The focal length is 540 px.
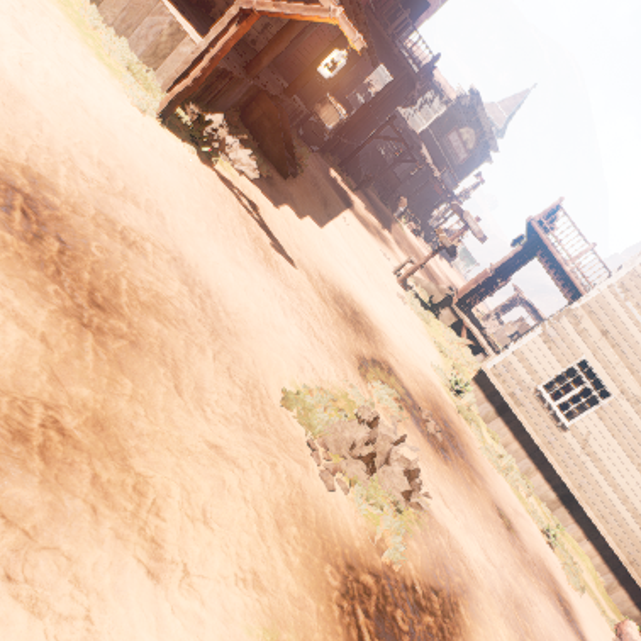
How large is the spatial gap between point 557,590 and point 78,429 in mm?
10294

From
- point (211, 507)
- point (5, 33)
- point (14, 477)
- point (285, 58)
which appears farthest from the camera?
point (285, 58)

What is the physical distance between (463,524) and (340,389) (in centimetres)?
306

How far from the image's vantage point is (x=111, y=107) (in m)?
7.91

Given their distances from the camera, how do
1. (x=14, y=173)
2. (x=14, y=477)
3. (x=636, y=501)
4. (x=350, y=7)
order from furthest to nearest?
(x=636, y=501)
(x=350, y=7)
(x=14, y=173)
(x=14, y=477)

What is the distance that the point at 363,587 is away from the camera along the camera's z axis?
15.5 ft

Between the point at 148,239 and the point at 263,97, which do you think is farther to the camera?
the point at 263,97

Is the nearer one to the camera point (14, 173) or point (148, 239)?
point (14, 173)

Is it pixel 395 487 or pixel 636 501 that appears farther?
pixel 636 501

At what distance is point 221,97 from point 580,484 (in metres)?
13.2

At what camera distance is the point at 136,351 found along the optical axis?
4.63 metres

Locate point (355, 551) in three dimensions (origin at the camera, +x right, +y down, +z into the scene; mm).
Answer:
(335, 2252, 4999)

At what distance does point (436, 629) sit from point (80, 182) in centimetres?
577

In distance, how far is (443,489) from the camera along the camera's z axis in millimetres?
8444

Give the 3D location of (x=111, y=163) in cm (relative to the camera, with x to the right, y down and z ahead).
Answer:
(-233, -171, 672)

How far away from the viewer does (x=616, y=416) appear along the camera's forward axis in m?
13.9

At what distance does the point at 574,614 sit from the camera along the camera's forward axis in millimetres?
9922

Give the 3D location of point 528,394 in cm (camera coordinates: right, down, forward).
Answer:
(593, 213, 1481)

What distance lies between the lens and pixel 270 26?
17.0 meters

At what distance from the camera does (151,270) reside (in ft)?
18.8

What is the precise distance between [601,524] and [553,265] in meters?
10.1

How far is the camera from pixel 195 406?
471cm

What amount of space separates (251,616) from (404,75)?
24.9m
